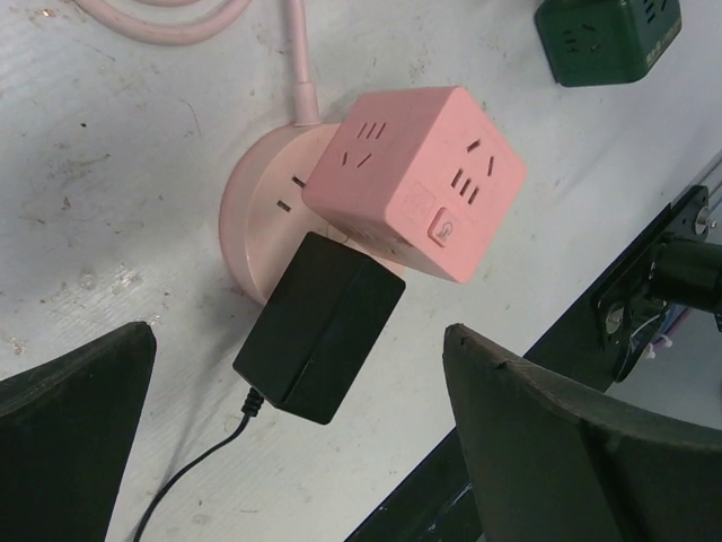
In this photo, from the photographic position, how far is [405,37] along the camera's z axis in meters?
0.269

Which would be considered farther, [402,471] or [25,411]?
[402,471]

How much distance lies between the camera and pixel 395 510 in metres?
0.366

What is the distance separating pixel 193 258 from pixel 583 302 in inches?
14.25

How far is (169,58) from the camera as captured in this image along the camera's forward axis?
0.649 feet

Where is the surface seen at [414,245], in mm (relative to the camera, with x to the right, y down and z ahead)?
(19, -9, 186)

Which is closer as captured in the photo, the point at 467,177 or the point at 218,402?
the point at 467,177

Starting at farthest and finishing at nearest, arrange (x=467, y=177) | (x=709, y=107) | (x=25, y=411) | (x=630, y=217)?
1. (x=709, y=107)
2. (x=630, y=217)
3. (x=467, y=177)
4. (x=25, y=411)

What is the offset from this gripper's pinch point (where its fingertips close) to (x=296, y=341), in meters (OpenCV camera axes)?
(-0.007, 0.010, 0.048)

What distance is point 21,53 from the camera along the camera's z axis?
0.546ft

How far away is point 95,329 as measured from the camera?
20.5 cm

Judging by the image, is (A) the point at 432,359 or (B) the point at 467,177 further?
(A) the point at 432,359

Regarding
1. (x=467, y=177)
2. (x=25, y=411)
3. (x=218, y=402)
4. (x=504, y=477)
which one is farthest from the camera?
(x=218, y=402)

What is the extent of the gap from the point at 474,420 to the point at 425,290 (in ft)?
0.679

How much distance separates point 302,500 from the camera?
12.11 inches

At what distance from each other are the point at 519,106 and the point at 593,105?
0.090m

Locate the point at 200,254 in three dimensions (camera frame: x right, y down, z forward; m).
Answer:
(-0.077, -0.008, 0.227)

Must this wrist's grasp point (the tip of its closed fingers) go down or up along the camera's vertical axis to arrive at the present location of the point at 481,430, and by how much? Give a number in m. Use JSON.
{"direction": "down", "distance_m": 0.019}

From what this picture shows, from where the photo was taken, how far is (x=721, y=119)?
53.1cm

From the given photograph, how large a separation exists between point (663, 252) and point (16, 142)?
0.518m

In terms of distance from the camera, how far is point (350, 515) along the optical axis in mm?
338

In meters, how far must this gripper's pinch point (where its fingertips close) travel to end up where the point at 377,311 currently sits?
0.061

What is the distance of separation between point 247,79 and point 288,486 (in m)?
0.233

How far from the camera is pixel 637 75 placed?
12.34 inches

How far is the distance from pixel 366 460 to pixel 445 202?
213mm

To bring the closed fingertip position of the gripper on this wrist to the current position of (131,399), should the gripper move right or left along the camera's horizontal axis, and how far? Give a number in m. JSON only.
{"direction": "left", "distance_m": 0.042}

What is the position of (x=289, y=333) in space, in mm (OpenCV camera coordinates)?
(-30, 26, 200)
